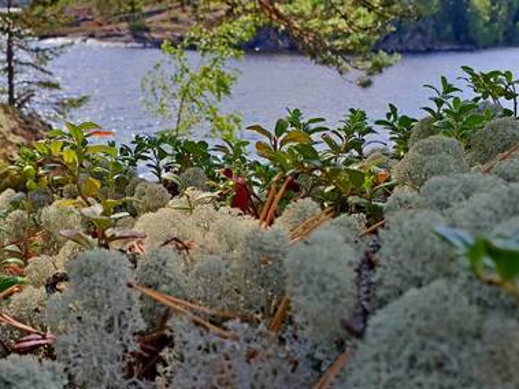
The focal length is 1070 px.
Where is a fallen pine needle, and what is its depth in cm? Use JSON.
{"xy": [184, 311], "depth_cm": 37.6}
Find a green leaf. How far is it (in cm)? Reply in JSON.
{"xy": [510, 260], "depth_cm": 29.5}
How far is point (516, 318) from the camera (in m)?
0.31
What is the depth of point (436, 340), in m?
0.31
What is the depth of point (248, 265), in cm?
38.3
